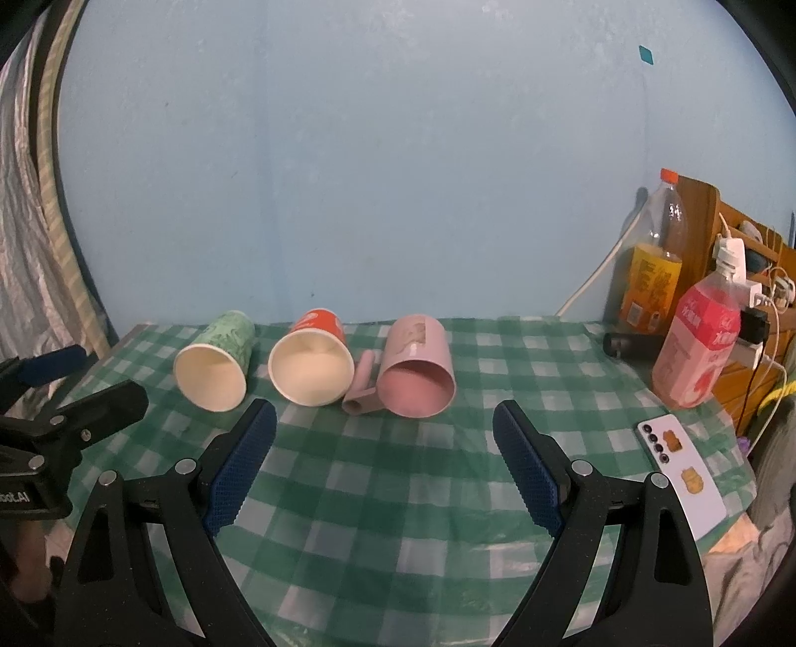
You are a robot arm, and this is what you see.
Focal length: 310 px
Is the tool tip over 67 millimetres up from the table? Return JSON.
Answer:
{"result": true}
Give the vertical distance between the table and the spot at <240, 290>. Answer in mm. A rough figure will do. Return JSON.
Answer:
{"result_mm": 58}
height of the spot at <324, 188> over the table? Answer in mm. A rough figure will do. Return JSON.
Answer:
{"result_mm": 201}
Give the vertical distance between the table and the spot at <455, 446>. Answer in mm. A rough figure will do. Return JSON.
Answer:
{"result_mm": 0}
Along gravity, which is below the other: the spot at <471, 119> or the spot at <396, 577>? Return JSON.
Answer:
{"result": "spot at <396, 577>"}
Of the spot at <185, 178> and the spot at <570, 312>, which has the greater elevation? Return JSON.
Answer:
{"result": "spot at <185, 178>"}
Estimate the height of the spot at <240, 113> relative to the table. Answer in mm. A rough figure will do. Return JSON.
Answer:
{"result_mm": 330}
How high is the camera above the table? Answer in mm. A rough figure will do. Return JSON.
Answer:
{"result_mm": 235}
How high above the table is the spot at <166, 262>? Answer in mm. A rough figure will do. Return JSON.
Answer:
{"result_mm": 121}
